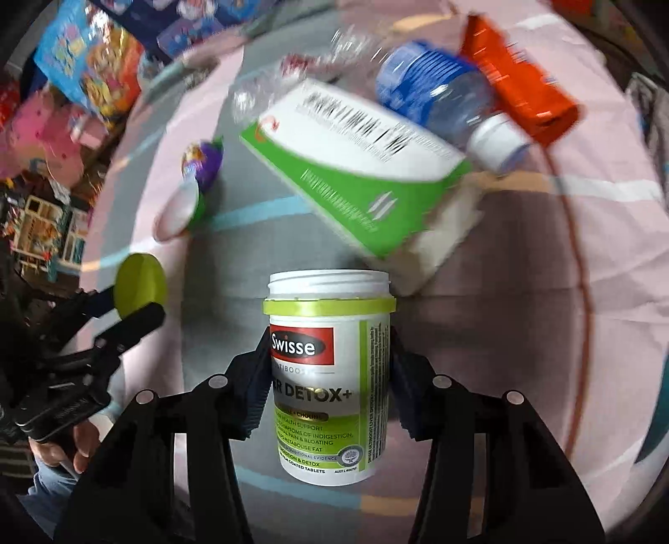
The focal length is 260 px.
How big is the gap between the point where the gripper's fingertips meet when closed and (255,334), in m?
0.065

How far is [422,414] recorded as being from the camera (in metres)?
0.067

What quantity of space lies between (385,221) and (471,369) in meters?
0.091

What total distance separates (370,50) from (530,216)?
0.191 m

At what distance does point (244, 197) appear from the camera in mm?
195

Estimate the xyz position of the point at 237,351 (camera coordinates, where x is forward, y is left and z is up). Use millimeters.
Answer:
(169, 67, -59)

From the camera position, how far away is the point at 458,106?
0.100m

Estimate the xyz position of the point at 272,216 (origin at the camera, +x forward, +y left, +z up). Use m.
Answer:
(0.181, 0.042, 0.038)

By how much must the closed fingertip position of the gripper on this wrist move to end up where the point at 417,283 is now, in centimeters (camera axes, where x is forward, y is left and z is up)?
(0.8, -4.7, 2.9)

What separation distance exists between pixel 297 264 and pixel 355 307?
0.283 ft

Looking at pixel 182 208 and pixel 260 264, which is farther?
pixel 182 208

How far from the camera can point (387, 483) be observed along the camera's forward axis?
11.5 centimetres

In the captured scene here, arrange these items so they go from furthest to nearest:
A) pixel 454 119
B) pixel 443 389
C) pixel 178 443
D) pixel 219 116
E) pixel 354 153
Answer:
pixel 219 116
pixel 178 443
pixel 354 153
pixel 454 119
pixel 443 389

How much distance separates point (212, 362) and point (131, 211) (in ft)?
0.880

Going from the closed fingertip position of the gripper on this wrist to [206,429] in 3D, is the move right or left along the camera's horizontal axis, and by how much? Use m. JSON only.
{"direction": "left", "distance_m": 0.035}

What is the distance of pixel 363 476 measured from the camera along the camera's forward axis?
0.083 meters

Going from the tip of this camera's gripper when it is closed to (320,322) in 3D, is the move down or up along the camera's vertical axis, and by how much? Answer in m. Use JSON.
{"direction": "up", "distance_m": 0.019}

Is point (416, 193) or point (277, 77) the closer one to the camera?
point (416, 193)

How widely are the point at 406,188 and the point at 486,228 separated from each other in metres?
0.056

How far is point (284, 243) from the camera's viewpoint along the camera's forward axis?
6.80 inches

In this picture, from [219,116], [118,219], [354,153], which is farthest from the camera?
[118,219]

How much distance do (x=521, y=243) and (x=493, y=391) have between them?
0.085m

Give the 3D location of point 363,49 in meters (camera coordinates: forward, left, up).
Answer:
(0.164, -0.029, 0.195)

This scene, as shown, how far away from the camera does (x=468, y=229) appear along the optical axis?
0.132 m

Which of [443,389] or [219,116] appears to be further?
[219,116]

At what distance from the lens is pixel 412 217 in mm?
115

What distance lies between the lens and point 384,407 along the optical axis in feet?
0.308
